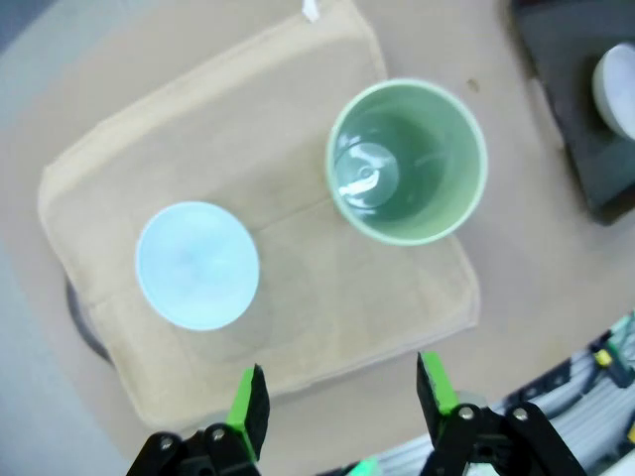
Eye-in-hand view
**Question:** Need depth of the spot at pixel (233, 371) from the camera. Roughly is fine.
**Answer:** 354 millimetres.

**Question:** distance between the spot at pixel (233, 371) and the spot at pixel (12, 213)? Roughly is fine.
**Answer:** 315 millimetres.

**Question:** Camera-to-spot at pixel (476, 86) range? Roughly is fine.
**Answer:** 344 millimetres.

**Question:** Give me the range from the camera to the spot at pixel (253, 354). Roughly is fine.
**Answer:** 354 millimetres.

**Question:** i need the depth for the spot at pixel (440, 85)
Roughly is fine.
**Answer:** 339 millimetres.

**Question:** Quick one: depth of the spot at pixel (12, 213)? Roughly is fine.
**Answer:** 310 millimetres.

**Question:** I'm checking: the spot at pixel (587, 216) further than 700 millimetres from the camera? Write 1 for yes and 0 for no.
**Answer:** 0

